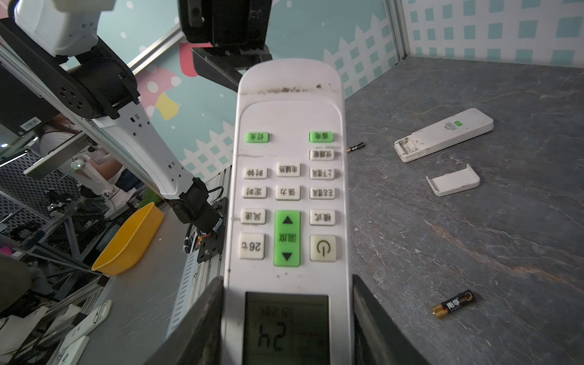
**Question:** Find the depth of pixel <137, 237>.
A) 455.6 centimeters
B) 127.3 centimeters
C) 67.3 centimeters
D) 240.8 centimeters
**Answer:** C) 67.3 centimeters

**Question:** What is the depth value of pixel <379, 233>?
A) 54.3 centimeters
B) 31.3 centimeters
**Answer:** B) 31.3 centimeters

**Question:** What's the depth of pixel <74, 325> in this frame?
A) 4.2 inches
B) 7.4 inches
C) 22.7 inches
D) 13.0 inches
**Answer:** C) 22.7 inches

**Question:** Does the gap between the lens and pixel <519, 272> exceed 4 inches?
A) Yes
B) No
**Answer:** A) Yes

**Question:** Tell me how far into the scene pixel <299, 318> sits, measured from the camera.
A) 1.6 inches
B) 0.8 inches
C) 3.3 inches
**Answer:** C) 3.3 inches

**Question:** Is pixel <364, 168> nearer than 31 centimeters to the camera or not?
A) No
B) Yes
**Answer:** A) No

